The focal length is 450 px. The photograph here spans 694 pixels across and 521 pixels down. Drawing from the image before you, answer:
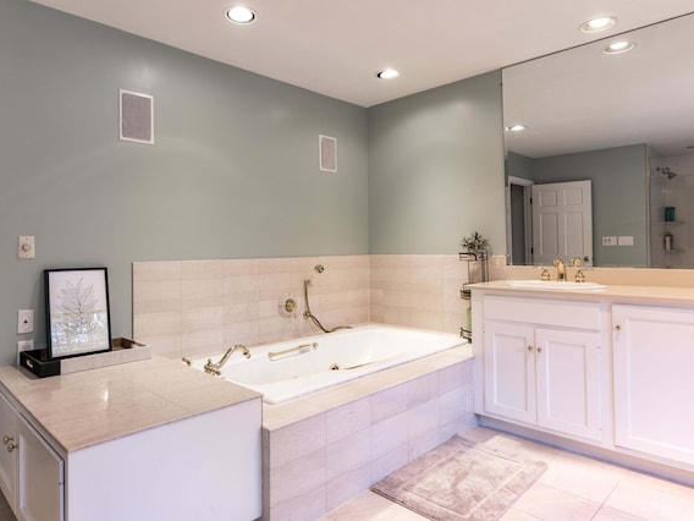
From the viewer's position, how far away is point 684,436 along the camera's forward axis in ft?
7.13

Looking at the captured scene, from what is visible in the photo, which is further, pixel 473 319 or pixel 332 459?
pixel 473 319

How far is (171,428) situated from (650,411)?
89.9 inches

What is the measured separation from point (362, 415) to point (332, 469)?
10.9 inches

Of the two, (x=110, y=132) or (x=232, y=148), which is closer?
(x=110, y=132)

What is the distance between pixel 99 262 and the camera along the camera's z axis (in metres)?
2.58

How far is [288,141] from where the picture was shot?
3.52 m

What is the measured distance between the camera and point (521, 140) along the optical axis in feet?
10.6

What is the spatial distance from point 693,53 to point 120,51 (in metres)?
3.28

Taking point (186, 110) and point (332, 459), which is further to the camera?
point (186, 110)

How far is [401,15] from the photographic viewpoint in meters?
2.49

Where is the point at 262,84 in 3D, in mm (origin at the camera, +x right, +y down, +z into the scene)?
(-627, -1300, 3359)

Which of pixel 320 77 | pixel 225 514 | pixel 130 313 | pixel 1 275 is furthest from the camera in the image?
pixel 320 77

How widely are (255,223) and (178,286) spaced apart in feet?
2.39

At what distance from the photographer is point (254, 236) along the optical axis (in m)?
3.30

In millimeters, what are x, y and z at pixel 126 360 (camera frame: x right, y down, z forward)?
(-1158, 524, 2401)

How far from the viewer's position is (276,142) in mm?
3442

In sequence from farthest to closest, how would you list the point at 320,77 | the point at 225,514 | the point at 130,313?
the point at 320,77 > the point at 130,313 > the point at 225,514

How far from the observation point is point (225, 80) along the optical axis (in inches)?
124

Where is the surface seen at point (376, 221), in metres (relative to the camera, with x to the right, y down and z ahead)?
(0.28, -0.35, 4.11)

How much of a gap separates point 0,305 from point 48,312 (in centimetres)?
22

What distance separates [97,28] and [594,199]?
10.4 feet

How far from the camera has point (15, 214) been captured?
7.60 ft
